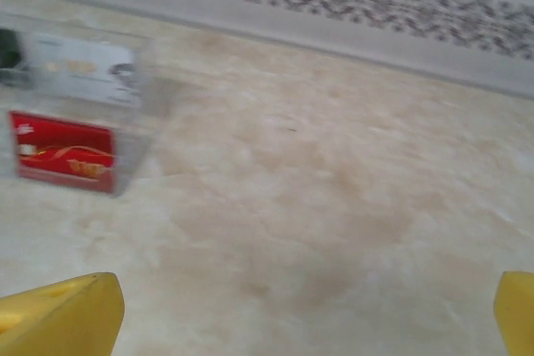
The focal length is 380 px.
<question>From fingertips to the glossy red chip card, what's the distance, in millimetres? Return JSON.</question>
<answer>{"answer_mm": 299}</answer>
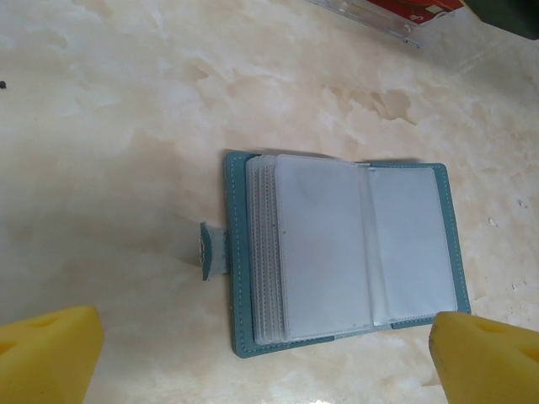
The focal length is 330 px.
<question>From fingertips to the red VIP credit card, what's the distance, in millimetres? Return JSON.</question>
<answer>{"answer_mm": 282}</answer>
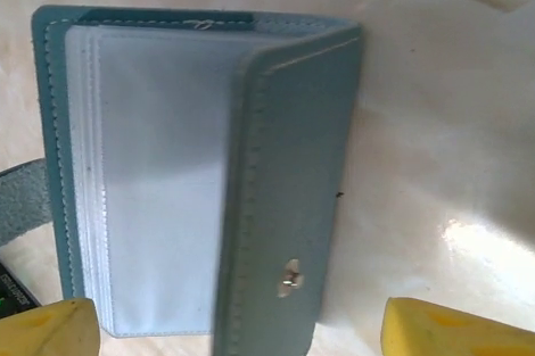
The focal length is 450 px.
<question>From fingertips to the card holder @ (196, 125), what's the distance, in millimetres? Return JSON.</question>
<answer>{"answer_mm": 46}</answer>
